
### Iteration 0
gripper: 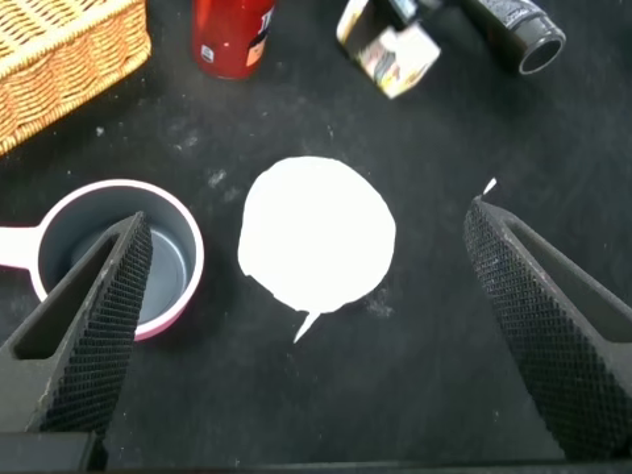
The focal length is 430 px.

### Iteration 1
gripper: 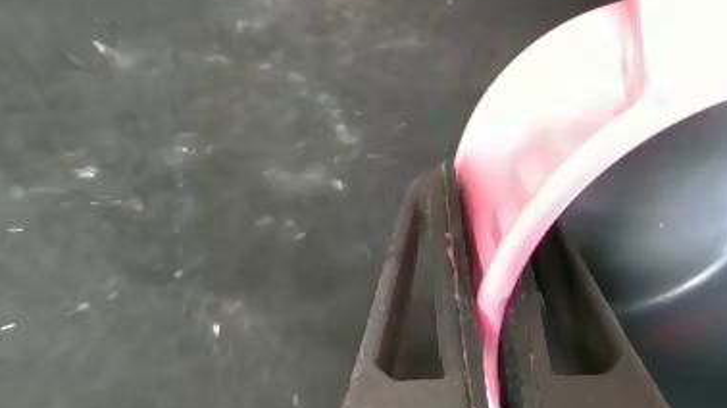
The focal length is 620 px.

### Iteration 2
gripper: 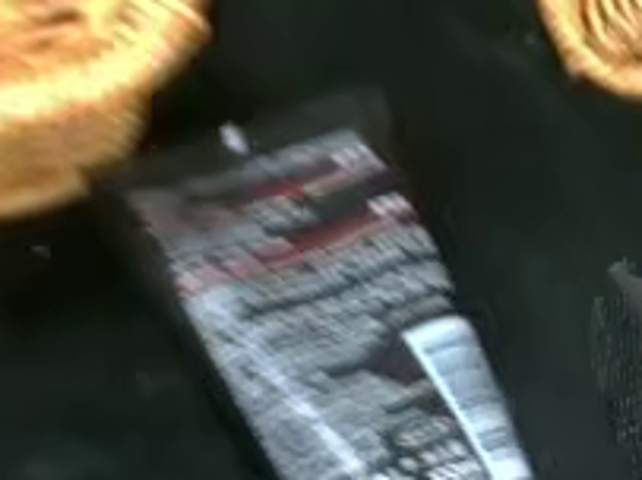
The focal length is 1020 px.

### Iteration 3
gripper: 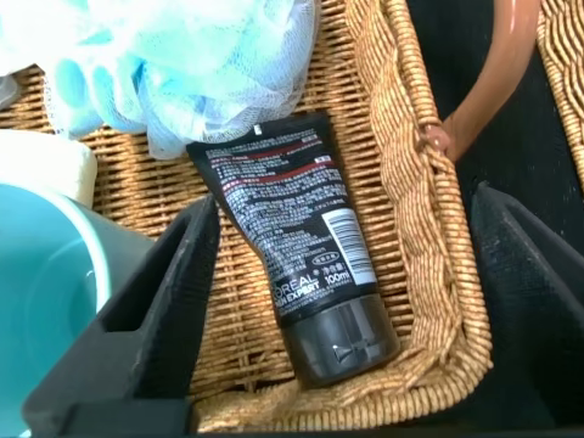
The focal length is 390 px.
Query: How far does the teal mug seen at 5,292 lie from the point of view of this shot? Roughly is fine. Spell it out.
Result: Sixteen centimetres
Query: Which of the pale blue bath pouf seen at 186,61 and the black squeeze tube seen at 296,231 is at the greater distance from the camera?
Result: The black squeeze tube
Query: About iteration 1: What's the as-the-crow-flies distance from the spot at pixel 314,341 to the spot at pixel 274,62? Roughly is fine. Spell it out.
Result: Eight centimetres
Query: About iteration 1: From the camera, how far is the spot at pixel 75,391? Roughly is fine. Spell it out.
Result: Nineteen centimetres
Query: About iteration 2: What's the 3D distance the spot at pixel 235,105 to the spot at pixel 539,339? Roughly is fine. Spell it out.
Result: Nine centimetres
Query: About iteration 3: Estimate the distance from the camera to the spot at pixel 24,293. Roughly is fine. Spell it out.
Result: Seventeen centimetres
